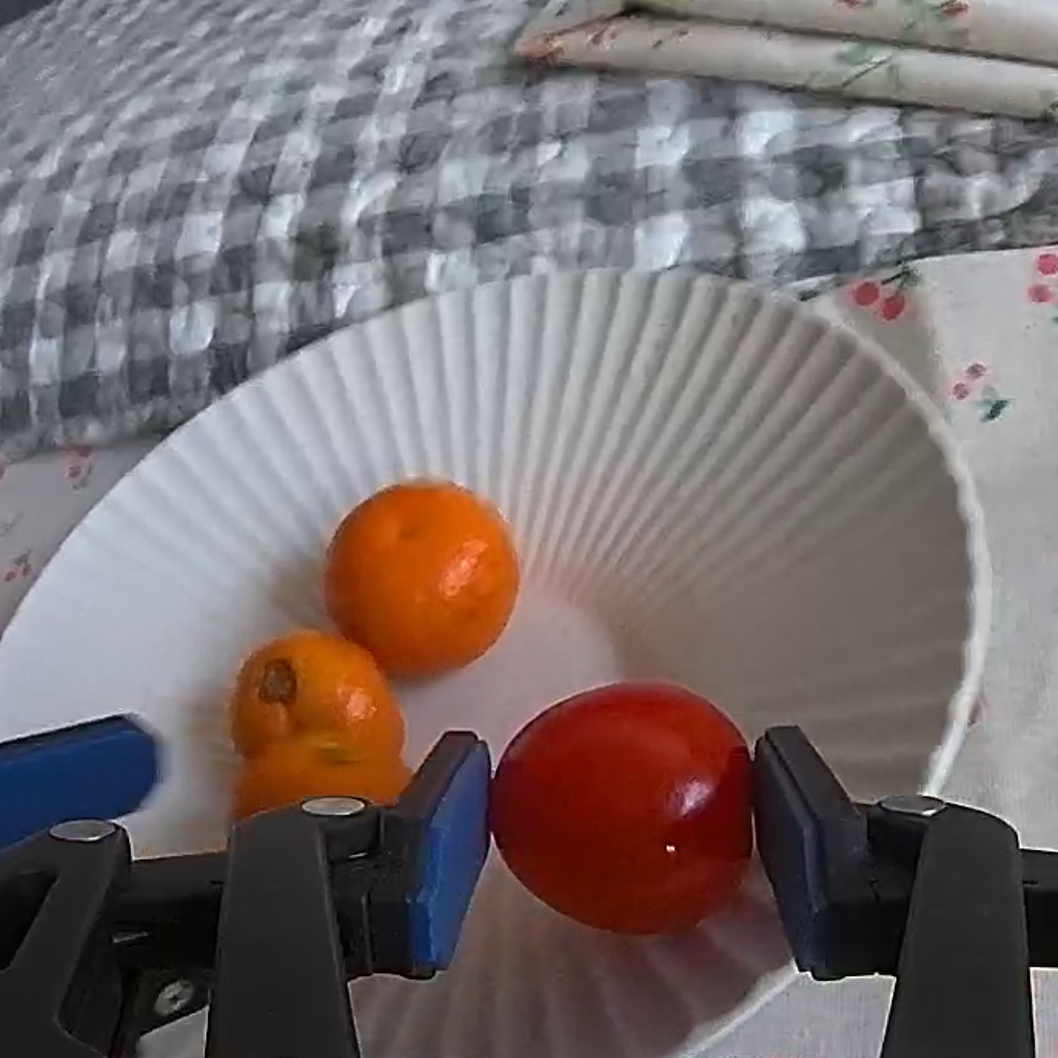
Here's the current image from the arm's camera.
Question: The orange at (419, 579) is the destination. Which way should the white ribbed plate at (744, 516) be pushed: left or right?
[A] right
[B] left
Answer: [B]

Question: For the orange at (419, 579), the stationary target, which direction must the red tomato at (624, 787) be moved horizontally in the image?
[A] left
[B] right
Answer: [A]

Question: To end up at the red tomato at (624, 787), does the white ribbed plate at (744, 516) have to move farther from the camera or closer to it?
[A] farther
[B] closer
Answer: [B]

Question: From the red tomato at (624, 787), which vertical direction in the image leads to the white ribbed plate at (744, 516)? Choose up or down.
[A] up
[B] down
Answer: [A]

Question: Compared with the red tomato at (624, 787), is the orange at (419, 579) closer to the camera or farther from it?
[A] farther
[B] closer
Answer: [A]

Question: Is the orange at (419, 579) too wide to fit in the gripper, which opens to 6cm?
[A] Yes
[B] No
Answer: [B]

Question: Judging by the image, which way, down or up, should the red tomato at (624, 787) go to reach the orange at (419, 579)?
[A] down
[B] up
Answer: [B]

